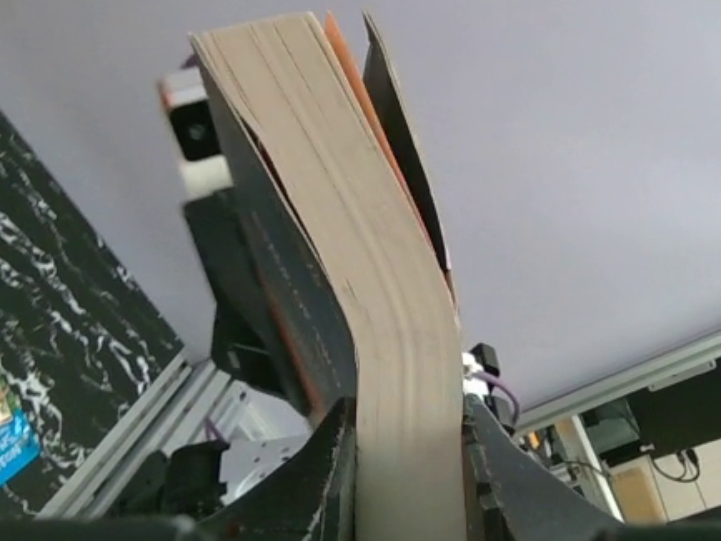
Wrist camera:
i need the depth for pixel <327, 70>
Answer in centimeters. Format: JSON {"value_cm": 14}
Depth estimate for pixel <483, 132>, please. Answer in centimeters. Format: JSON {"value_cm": 81}
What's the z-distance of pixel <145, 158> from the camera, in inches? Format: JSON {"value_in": 35}
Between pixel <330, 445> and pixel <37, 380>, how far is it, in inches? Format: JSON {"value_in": 28}
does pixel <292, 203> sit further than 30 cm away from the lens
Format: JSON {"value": false}
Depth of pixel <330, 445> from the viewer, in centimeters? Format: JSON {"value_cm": 10}
